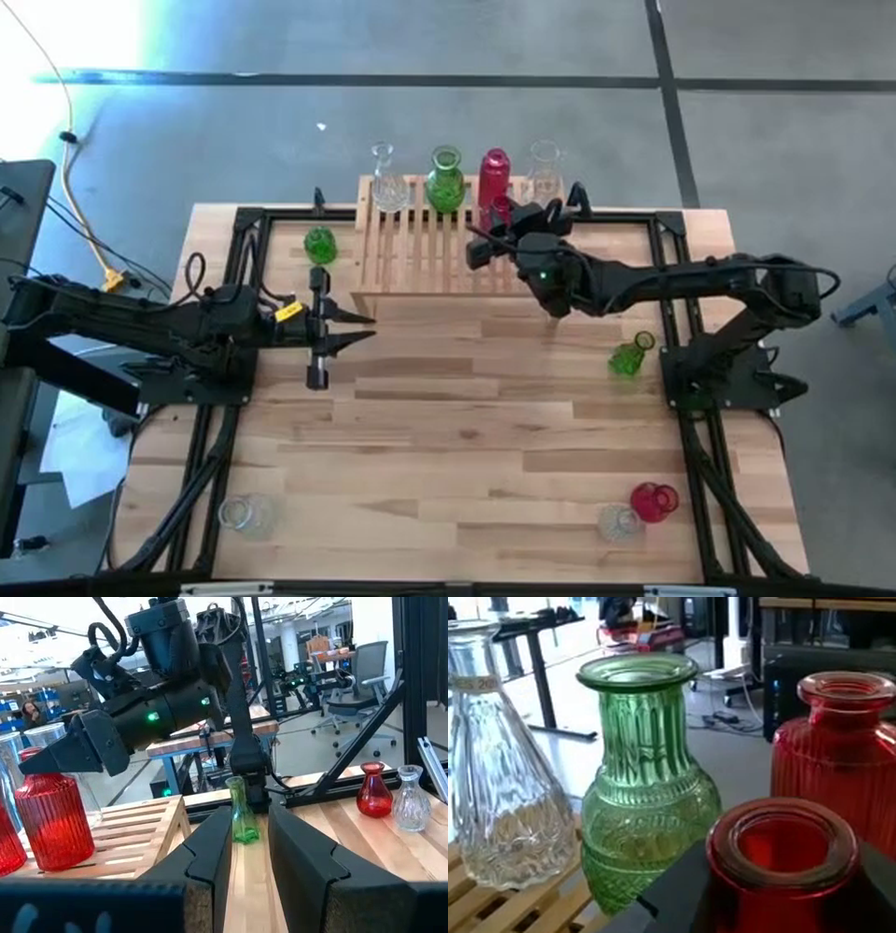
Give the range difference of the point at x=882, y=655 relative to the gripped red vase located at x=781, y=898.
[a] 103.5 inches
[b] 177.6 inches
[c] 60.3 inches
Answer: a
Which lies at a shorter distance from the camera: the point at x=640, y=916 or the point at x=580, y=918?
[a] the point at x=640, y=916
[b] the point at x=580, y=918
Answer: a
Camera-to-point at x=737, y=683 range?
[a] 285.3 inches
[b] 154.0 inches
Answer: b
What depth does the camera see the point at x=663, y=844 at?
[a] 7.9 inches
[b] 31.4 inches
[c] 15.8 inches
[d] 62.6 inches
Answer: a
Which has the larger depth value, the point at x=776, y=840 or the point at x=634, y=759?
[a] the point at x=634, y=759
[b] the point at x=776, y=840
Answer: a
